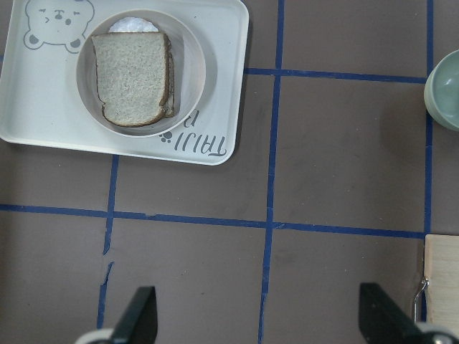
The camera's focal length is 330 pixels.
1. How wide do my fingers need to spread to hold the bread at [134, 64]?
10.9 centimeters, roughly.
